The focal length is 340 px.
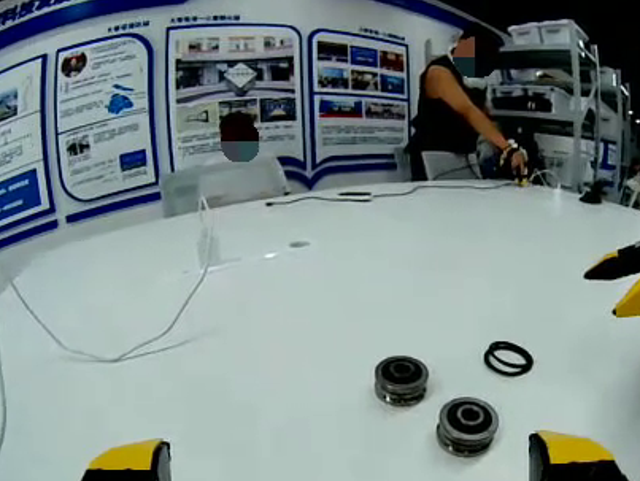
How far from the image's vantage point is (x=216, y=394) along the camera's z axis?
0.817 feet

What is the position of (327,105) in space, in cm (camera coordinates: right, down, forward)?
(4.5, -102.1, 239.3)

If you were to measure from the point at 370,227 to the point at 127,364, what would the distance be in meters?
0.55

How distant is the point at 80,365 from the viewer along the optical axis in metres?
0.28

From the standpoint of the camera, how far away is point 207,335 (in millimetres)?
340

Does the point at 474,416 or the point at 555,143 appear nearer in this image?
the point at 474,416

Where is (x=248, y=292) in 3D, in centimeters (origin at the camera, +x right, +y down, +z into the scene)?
(-9.6, 6.8, 43.8)

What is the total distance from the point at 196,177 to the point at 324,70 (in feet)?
5.38

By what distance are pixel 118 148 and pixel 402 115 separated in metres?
2.21

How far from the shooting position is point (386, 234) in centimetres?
66.3

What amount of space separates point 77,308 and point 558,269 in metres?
0.78

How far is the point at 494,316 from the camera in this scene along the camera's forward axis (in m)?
0.33

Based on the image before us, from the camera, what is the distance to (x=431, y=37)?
8.599 feet

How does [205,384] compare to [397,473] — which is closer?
[397,473]

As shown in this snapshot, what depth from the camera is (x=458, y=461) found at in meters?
0.17

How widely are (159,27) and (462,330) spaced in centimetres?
235.7

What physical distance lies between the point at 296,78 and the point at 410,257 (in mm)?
2108

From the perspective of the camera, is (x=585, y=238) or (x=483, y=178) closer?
(x=585, y=238)

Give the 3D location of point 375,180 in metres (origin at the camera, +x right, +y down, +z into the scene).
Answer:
(0.460, -0.514, 2.778)

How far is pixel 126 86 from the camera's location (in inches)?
67.13

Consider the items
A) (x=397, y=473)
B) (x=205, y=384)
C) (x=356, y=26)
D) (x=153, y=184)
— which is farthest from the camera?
(x=356, y=26)

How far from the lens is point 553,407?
19.1 centimetres

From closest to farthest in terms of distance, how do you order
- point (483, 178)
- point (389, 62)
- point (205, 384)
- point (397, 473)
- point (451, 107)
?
point (397, 473) < point (205, 384) < point (451, 107) < point (483, 178) < point (389, 62)
